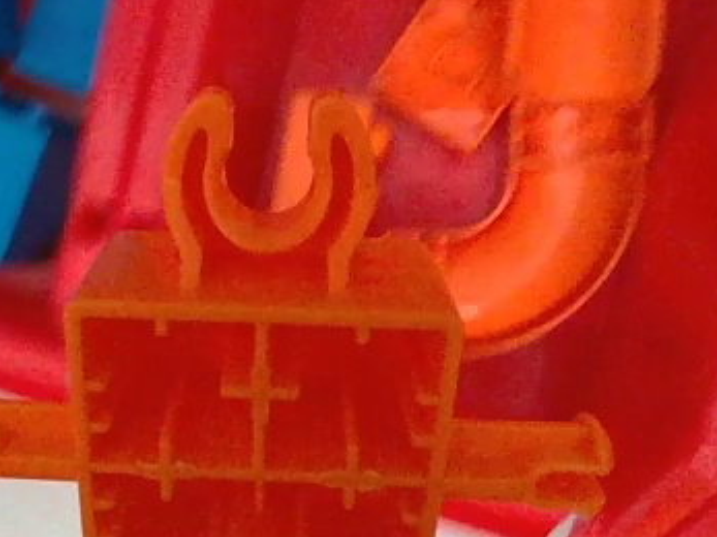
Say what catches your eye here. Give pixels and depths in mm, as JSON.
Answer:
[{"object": "clip", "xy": [261, 494], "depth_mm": 72}, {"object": "orange curved arch", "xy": [548, 58], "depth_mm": 194}]

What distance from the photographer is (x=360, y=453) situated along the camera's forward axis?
0.231 feet

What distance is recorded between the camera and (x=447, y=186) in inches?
8.83

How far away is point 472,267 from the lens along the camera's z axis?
0.686 ft

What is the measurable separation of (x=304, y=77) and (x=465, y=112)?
0.045 metres

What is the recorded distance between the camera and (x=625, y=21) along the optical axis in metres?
0.189

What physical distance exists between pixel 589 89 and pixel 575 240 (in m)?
0.037

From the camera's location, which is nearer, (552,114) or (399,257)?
(399,257)

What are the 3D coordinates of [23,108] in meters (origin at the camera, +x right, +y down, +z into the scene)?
(-0.087, -0.042, 0.203)

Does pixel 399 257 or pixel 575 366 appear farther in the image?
pixel 575 366

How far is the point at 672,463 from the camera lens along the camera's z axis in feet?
0.510

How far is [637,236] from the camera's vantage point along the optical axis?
21.0 centimetres

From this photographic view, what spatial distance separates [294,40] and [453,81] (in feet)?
0.148

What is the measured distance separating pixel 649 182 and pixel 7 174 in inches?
6.29

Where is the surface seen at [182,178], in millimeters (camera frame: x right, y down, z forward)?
(-15, -8, 68)

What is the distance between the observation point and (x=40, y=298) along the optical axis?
21.4 centimetres

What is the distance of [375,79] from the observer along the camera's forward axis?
0.214 m

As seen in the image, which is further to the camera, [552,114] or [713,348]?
[552,114]
